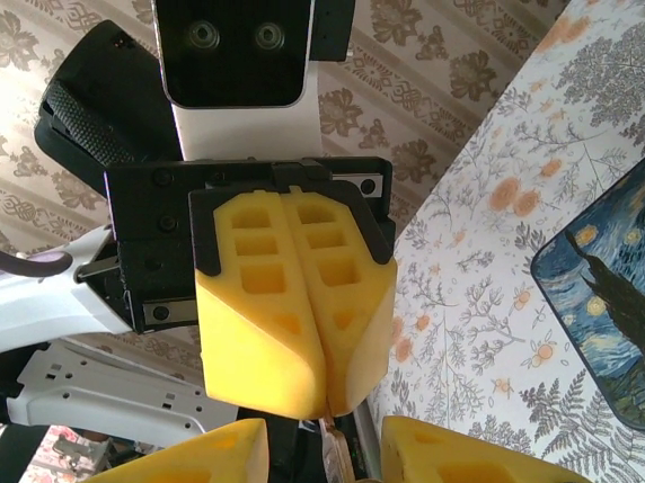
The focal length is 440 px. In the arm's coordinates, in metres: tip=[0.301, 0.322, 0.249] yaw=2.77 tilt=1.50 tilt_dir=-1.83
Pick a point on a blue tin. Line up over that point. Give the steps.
Blue tin: pixel (620, 304)
Spot straight below the gripper: (324, 437)
Offset right in the picture: about 0.038 m
Offset up in the picture: about 0.114 m
Picture right, in the arm's axes = (cos(yaw), sin(yaw)) = (cos(2.77), sin(2.77)) = (-0.932, 0.363)
Picture up, in the arm's axes = (-sin(yaw), cos(yaw)) = (-0.363, -0.932)
Move = offset right * picture right + offset up * picture up = 0.038 * (-0.932, 0.363) + 0.114 * (-0.363, -0.932) = (-0.077, -0.092) m
Goal = tip + move = (0.301, 0.322) + (-0.077, -0.092) = (0.224, 0.230) m
Distance to move = sqrt((-0.077)^2 + (-0.092)^2) = 0.120 m
Lined up before the move (within 0.02 m)? 0.120 >= 0.02, so no
